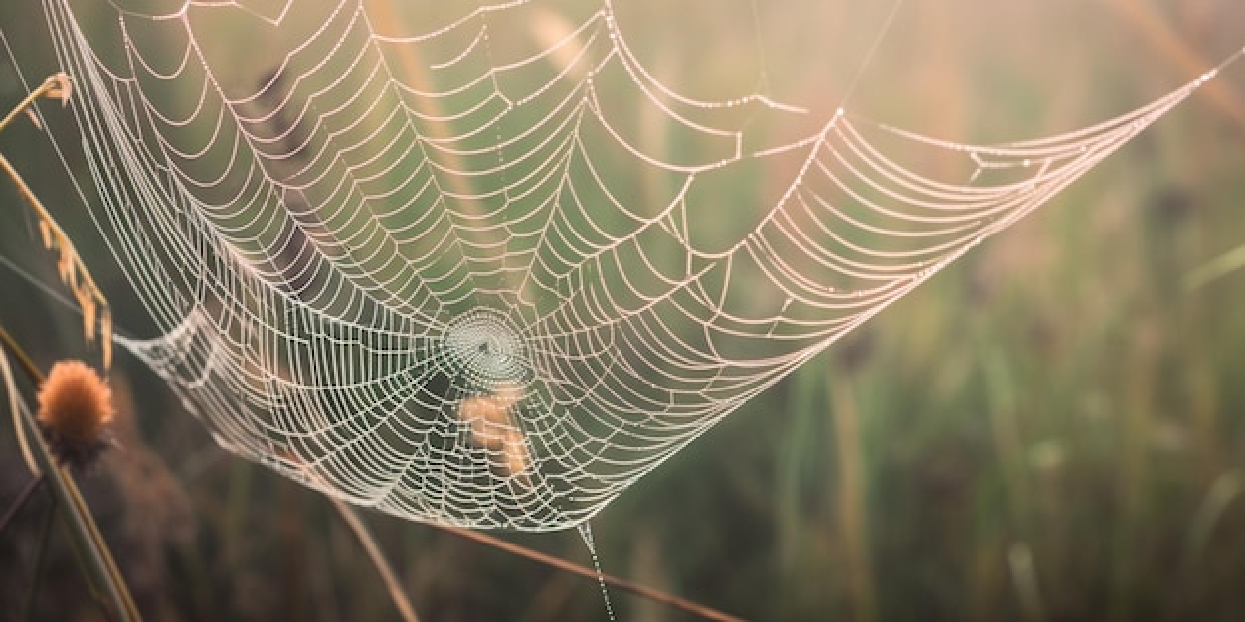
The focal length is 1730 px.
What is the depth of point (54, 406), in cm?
42.3
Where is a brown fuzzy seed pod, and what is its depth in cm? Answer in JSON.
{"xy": [74, 414], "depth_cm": 42.4}
